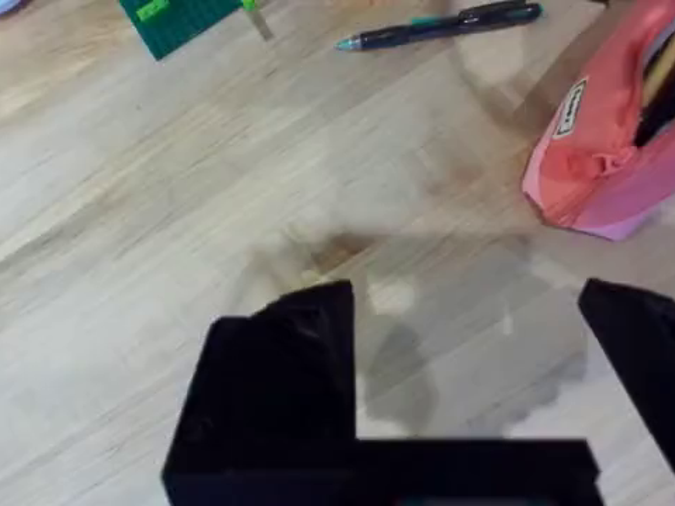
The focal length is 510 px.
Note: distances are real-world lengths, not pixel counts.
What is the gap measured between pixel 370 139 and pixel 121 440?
0.279 meters

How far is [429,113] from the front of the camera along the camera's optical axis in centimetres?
36.6

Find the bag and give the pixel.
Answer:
[667,134]

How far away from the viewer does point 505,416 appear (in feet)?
1.137

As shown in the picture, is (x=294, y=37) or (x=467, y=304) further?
(x=294, y=37)

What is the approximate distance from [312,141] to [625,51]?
7.92 inches

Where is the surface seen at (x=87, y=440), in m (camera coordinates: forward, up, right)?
(0.370, -0.134, -0.178)

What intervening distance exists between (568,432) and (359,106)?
27.0 cm

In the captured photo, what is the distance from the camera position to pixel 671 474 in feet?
1.099

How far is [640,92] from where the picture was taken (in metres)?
0.265

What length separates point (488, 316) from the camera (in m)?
0.352

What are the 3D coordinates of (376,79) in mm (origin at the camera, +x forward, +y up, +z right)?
(371, 126, 28)

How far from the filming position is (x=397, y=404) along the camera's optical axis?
0.353 meters

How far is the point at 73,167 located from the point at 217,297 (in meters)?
0.145

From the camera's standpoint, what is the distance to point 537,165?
1.102 feet

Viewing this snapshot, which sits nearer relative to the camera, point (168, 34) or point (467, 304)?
point (467, 304)

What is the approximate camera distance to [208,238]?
0.373 m
